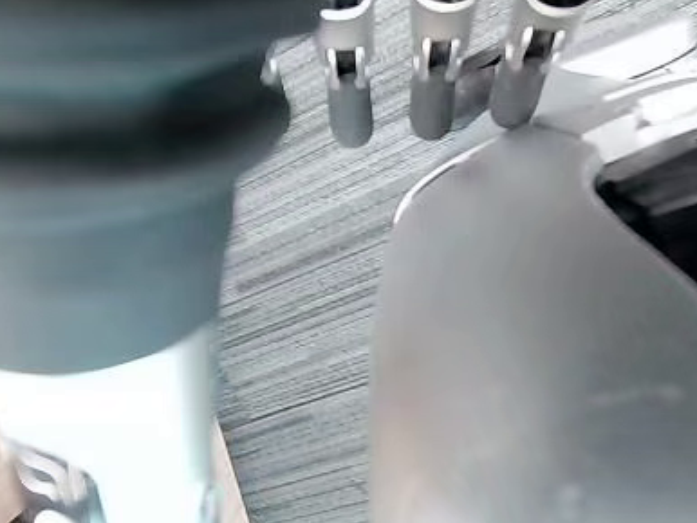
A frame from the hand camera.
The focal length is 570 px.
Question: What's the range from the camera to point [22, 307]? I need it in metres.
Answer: ~0.073 metres

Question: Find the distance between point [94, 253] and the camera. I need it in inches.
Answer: ~2.7 inches

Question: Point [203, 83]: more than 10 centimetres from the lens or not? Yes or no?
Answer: No

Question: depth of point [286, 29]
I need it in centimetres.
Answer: ~6.5 centimetres

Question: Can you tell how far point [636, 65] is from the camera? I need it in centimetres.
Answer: ~18.9 centimetres

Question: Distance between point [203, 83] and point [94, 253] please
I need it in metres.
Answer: ~0.025 metres

